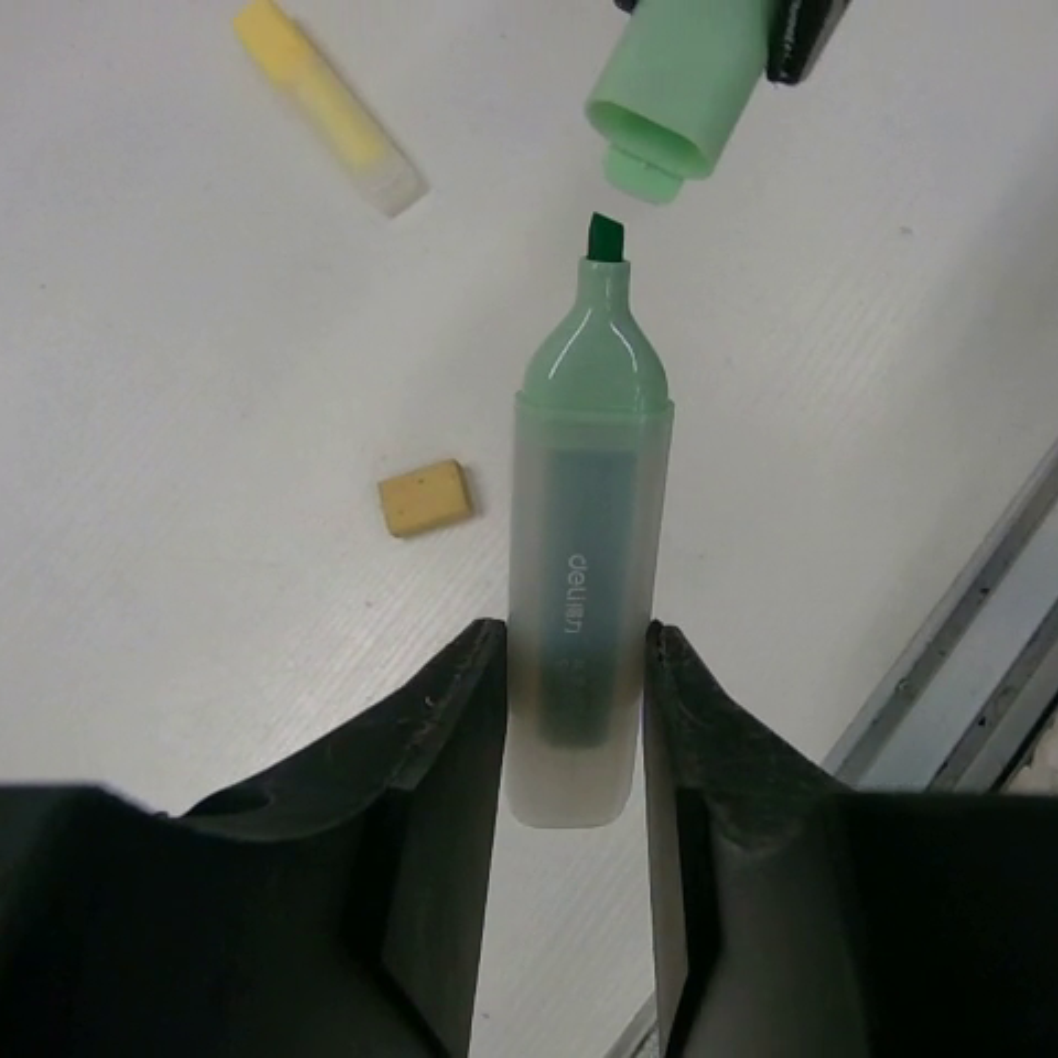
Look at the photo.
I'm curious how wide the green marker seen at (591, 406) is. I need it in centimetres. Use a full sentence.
Measured across, the green marker seen at (591, 406) comes to 2.3 centimeters.
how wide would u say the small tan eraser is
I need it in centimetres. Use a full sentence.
The real width of the small tan eraser is roughly 2.3 centimeters.
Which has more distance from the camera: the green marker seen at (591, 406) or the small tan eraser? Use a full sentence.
Between the small tan eraser and the green marker seen at (591, 406), the one lying at greater depth is the small tan eraser.
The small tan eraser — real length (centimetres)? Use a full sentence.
Lengthwise, the small tan eraser comes in at around 3.3 centimeters.
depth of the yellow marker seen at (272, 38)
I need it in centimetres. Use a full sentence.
The camera is separated from the yellow marker seen at (272, 38) by 37.1 centimeters.
